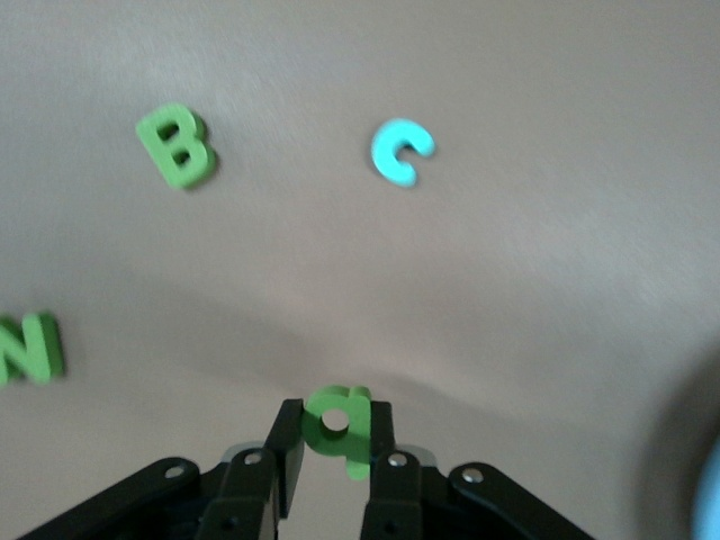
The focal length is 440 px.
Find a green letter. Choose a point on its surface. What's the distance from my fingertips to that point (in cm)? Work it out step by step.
Where the fingertips would meet: pixel (336, 439), depth ≈ 16.4 cm
Green letter: pixel (171, 132), depth ≈ 18.7 cm
Forward = object depth − fingertip depth = 18.7 − 16.4 = 2.3 cm
Right of the fingertips ≈ -7.2 cm
Down from the fingertips ≈ -12.4 cm
Total distance = √(forward² + right² + down²) = √(2.3² + (-7.2)² + (-12.4)²) = 14.5 cm
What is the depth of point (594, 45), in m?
0.18
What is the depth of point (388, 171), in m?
0.18
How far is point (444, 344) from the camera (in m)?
0.20
